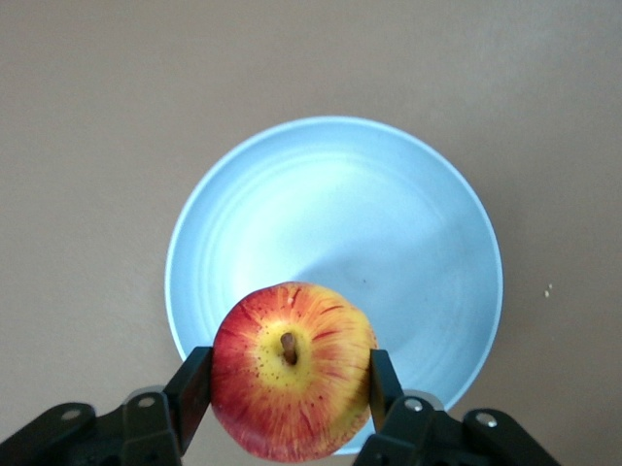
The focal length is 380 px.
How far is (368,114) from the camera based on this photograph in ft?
0.817

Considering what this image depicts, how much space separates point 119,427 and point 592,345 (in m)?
0.279

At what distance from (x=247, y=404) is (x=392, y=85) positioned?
0.692ft

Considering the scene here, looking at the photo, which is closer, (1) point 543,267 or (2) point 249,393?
(2) point 249,393

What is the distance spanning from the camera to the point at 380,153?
234 mm

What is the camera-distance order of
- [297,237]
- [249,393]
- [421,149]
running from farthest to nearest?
[297,237] > [421,149] > [249,393]

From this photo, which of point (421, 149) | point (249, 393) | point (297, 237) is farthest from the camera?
point (297, 237)

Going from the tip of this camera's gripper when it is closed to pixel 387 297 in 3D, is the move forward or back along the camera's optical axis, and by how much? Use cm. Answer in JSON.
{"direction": "forward", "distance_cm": 7.8}

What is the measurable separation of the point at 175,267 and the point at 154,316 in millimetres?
49

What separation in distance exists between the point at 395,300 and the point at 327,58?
0.542ft

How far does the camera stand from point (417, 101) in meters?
0.249

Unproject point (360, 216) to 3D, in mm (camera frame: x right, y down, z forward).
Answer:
(30, -13, 243)

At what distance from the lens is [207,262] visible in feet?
0.777

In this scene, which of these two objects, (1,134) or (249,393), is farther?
(1,134)

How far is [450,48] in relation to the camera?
249 mm

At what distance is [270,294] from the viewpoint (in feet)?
0.507

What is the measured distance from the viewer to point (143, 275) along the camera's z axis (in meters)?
0.249

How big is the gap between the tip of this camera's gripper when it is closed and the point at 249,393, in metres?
0.031

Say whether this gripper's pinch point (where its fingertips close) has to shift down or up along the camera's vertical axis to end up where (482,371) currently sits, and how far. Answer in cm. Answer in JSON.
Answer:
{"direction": "down", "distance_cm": 2.7}

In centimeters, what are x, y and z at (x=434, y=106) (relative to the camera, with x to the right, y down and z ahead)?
(8.0, -8.7, 24.9)

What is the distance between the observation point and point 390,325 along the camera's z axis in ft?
0.795

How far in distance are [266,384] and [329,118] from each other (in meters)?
0.152

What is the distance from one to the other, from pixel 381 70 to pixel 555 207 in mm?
147

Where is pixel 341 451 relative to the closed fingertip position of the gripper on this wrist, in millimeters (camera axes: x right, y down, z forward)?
(27, 70, 66)

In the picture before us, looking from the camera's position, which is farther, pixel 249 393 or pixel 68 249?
pixel 68 249

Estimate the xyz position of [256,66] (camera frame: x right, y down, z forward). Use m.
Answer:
(-0.039, -0.113, 0.249)

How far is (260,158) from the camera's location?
0.233 meters
